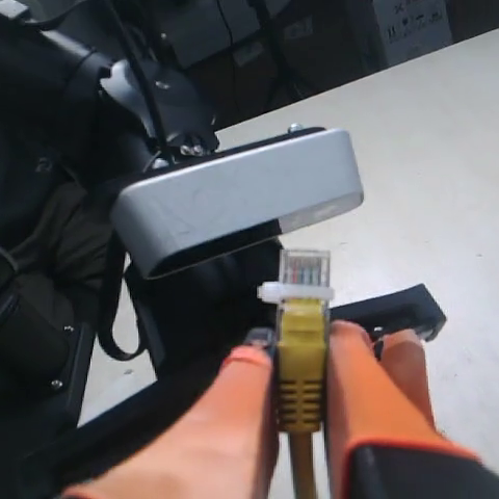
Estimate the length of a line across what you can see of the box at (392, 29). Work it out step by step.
Real span ≈ 33.4 cm
Opposite edges: (356, 36), (448, 20)
Span in the image = sqrt((448 - 356)^2 + (36 - 20)^2) = 93 px
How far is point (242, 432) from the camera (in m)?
0.074
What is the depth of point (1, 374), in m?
0.489
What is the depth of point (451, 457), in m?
0.069
